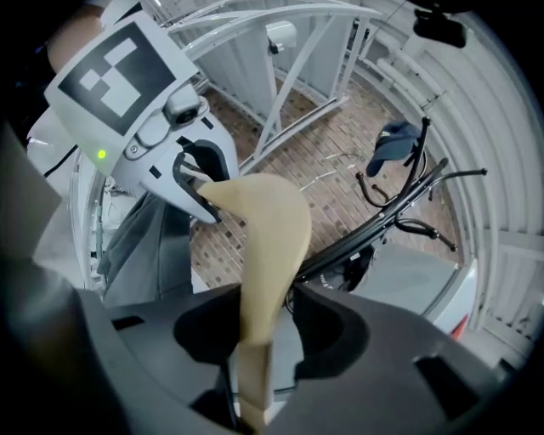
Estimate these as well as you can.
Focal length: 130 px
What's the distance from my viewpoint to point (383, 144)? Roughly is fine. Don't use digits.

twenty-four centimetres

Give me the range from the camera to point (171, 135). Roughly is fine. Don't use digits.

seven centimetres

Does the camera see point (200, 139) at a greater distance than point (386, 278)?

no

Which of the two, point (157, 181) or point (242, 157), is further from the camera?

point (242, 157)

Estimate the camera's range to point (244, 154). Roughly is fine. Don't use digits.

seventy-six centimetres

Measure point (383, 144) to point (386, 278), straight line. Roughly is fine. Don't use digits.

forty-six centimetres

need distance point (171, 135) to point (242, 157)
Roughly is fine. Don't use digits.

seventy-seven centimetres

